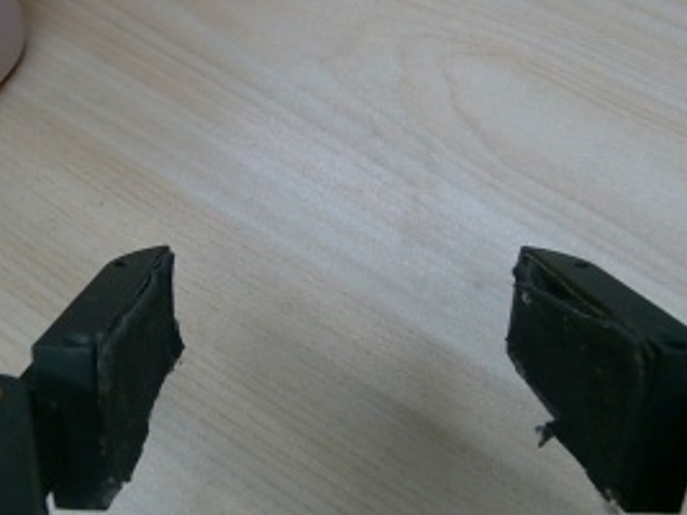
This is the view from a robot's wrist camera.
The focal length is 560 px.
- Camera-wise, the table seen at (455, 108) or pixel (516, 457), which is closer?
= pixel (516, 457)
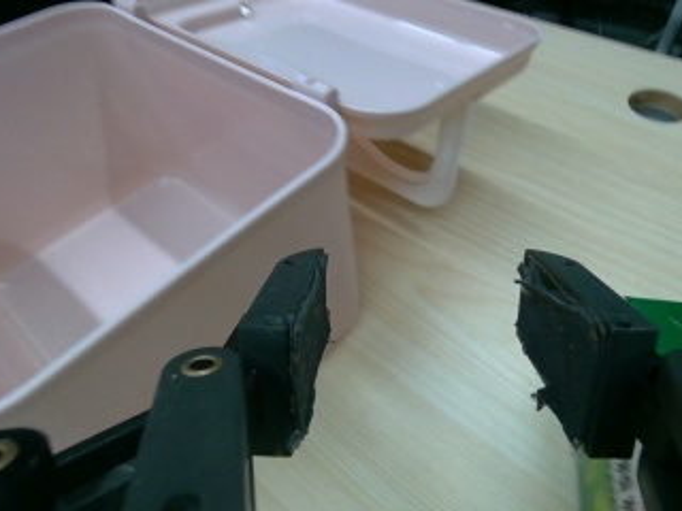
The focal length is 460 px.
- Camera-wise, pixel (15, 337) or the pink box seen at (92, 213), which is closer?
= pixel (15, 337)
